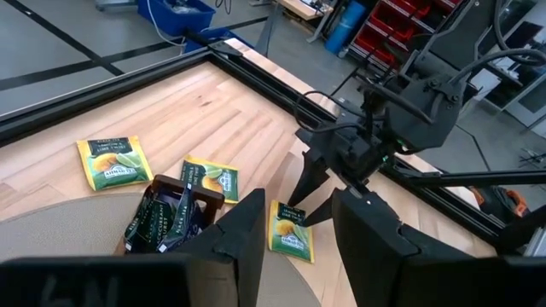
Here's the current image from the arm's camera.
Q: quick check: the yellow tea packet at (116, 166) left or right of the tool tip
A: left
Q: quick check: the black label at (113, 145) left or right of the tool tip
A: left
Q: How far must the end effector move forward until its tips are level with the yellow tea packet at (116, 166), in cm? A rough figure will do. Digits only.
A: 19
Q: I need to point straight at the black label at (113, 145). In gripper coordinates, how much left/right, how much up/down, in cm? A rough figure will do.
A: 21 left, then 5 down
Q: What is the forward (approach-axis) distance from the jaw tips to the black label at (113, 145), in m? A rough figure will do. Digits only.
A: 0.22
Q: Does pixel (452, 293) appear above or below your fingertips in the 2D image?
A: below
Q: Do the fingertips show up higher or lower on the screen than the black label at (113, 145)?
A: lower
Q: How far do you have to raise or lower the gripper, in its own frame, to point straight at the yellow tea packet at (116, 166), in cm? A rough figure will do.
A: 6 down
